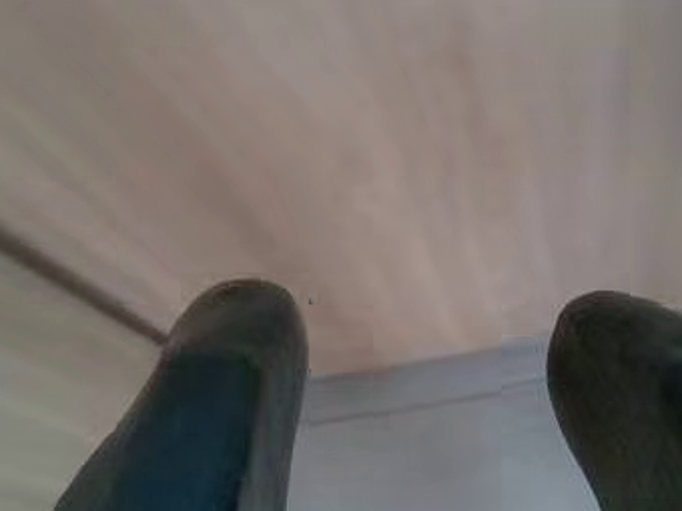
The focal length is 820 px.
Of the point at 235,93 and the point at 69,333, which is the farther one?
the point at 69,333

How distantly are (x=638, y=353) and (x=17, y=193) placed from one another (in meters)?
0.351

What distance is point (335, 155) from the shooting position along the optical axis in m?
0.375

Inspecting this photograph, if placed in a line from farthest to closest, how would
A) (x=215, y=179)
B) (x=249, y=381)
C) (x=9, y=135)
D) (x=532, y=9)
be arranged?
(x=215, y=179), (x=9, y=135), (x=532, y=9), (x=249, y=381)

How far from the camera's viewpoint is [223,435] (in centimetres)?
6.4

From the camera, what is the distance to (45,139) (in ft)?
1.125

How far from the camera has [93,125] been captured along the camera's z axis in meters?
0.336

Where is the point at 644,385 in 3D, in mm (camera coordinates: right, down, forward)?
(28, 12, 74)

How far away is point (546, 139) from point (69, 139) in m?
0.214

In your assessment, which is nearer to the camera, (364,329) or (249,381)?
(249,381)

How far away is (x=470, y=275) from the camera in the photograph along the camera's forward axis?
528 mm

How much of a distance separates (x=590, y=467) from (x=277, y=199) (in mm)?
326

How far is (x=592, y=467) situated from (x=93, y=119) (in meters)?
0.286

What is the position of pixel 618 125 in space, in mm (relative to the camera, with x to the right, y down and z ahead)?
(131, -62, 375)

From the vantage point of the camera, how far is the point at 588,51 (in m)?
0.321

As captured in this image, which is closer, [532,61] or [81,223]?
[532,61]

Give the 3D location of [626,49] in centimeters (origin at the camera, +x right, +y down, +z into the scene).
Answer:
(11.6, -8.4, 32.2)

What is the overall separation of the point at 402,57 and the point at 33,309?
0.830 feet

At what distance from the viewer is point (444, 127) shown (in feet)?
1.185

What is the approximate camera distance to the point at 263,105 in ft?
1.100

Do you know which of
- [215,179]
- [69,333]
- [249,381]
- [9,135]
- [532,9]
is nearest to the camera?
[249,381]

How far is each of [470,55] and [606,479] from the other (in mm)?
255

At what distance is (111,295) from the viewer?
0.490 metres
